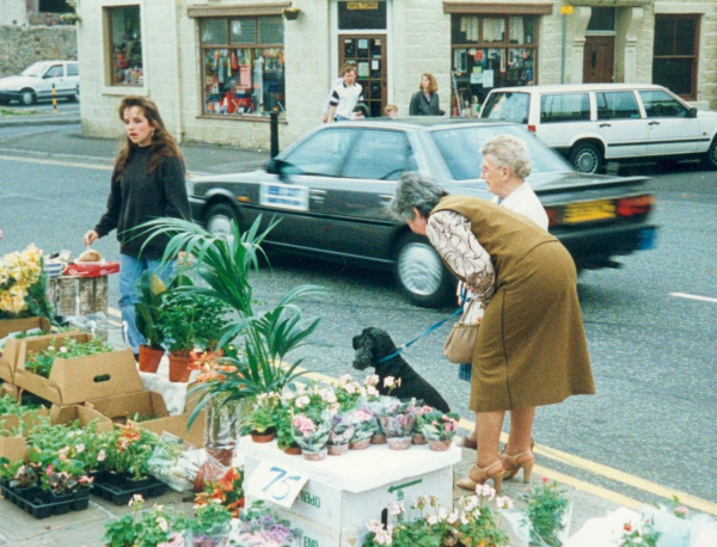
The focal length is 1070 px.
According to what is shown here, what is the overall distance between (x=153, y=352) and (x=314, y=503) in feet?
6.88

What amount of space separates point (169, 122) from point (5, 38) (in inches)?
1123

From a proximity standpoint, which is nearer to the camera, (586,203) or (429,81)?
(586,203)

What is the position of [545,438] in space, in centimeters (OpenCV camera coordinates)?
(101, 90, 579)

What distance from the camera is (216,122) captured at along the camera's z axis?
24.3 meters

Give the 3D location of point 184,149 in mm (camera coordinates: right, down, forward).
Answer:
(-3830, -2724, 23578)

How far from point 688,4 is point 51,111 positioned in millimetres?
24597

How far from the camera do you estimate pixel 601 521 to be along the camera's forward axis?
374 centimetres

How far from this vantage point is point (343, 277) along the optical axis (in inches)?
401

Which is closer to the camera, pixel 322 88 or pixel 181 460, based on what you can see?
pixel 181 460

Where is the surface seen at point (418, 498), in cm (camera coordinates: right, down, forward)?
(22, 84, 398)

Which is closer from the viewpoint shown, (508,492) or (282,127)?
(508,492)

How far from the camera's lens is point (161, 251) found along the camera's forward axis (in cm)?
646

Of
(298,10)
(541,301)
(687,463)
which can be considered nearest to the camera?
(541,301)

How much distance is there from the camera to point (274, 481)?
3.97 metres

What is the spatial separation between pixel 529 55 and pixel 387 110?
6252 mm

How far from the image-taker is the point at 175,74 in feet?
81.5

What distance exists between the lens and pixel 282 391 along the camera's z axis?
4602mm

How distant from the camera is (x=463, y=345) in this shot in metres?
4.71

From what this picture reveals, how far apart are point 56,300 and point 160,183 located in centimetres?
105

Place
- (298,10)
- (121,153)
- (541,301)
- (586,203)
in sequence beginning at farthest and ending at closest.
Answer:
1. (298,10)
2. (586,203)
3. (121,153)
4. (541,301)

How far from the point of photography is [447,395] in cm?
656

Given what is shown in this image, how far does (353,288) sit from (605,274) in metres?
2.49
